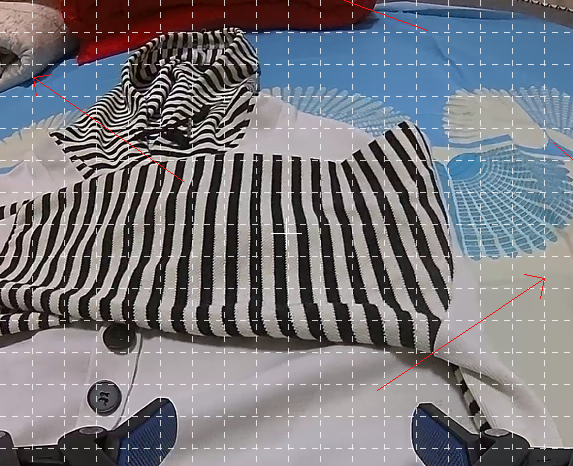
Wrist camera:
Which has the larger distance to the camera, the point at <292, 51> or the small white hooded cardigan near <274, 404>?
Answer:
the point at <292, 51>
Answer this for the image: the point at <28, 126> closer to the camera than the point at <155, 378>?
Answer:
no
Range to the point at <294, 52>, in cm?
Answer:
approximately 68 centimeters
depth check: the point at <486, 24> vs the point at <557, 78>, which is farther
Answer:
the point at <486, 24>
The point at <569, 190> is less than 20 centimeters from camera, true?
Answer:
no
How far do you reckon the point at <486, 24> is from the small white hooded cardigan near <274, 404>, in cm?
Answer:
approximately 92 centimeters
